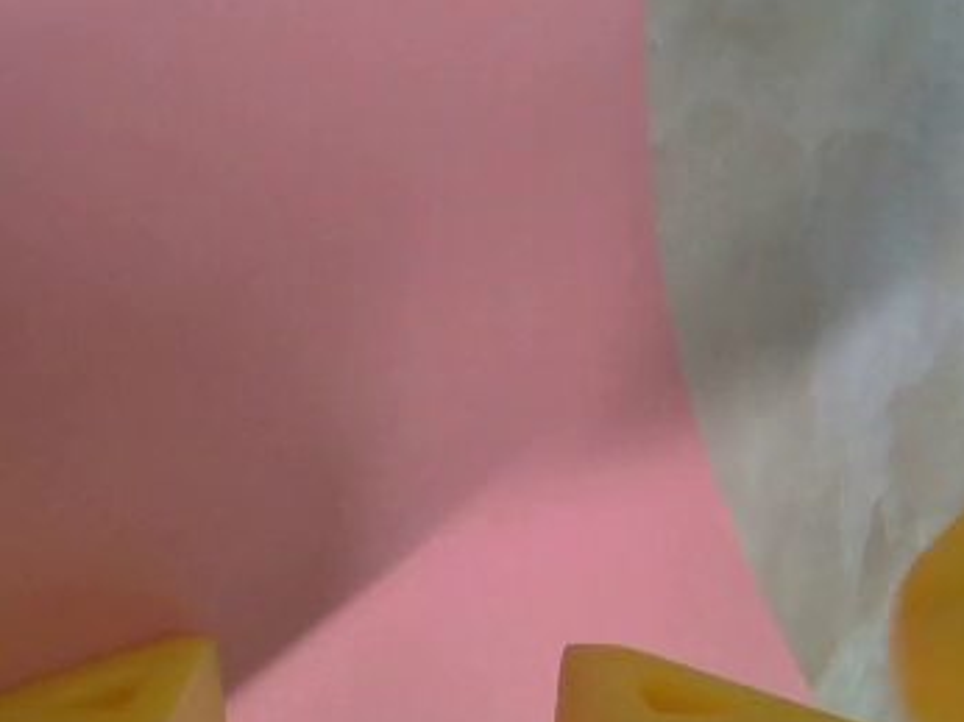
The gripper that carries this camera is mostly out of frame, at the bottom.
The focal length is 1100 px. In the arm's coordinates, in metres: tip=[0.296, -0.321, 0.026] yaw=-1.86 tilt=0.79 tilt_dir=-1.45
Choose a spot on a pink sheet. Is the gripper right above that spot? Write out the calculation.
Pink sheet: at (79, 207)
Going straight down, the gripper lands at: (301, 644)
Gap right in the image ≈ -0.021 m
Gap up in the image ≈ 0.042 m
Image right, in the arm's axes = (cos(yaw), sin(yaw)) = (cos(-1.86), sin(-1.86)) = (-0.285, -0.958)
Image up, in the arm's axes = (-sin(yaw), cos(yaw)) = (0.958, -0.285)
Move = gap right × image right + gap up × image up = -0.021 × (-0.285, -0.958) + 0.042 × (0.958, -0.285) = (0.046, 0.008) m
Goal = tip + move = (0.296, -0.321) + (0.046, 0.008) = (0.342, -0.313) m
Distance to move = √(0.046² + 0.008²) = 0.047 m
Lined up (within 0.02 m)? 0.047 ≥ 0.02, so no
